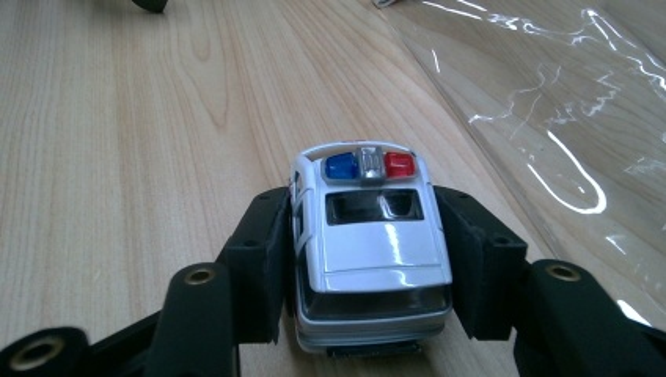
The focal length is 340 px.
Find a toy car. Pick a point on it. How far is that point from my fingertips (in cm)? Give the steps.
Where the fingertips would meet: at (359, 208), depth ~ 11.2 cm
Toy car: at (373, 270), depth ~ 7.2 cm
Forward = object depth - fingertip depth = 7.2 - 11.2 = -4.0 cm
Right of the fingertips ~ 0.0 cm
Down from the fingertips ~ 1.1 cm
Total distance = sqrt(forward**2 + right**2 + down**2) = sqrt((-4.0)**2 + 0.0**2 + 1.1**2) = 4.1 cm
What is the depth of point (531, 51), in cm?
16.7
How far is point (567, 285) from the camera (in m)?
0.060
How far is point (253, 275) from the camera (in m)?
0.068
